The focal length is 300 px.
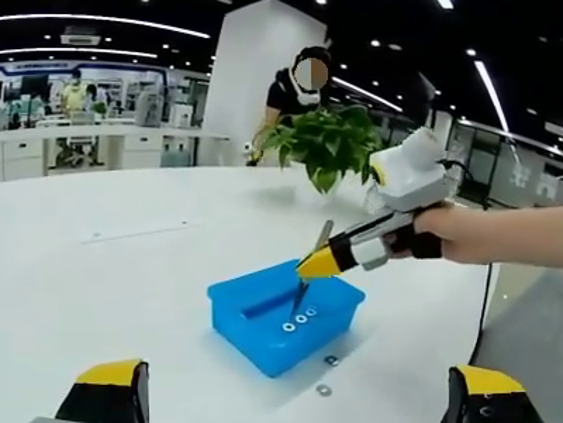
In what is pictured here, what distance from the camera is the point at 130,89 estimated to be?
4.823m

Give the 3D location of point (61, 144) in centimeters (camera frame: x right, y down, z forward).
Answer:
(-363.4, -112.4, 380.6)

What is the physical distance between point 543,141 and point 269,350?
632.7 cm

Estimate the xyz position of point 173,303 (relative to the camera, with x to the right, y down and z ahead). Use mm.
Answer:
(-145, 121, 364)

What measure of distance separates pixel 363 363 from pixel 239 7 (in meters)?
4.159

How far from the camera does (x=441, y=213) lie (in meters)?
0.262

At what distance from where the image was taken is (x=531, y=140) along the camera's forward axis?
4.080 meters

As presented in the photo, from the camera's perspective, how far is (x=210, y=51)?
491.7 cm

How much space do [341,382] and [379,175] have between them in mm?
226

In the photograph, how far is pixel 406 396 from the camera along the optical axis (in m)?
0.257

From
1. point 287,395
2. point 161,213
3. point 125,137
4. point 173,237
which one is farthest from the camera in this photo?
point 125,137

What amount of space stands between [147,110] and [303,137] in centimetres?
288.8

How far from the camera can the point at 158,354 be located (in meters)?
0.274

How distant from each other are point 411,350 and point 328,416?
0.167 meters

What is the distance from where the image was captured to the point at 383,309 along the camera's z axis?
1.403 feet

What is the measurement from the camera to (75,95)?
13.006 ft

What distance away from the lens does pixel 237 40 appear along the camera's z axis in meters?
3.242

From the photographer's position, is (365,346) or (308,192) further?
(308,192)

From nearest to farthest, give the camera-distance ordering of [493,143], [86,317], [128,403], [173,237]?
1. [128,403]
2. [86,317]
3. [173,237]
4. [493,143]

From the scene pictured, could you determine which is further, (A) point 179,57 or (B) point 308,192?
(A) point 179,57

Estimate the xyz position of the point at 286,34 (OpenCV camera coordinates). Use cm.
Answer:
(2.5, -206.9, 303.6)

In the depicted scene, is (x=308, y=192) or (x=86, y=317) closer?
(x=86, y=317)

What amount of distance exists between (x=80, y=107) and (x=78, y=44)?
4.787 feet
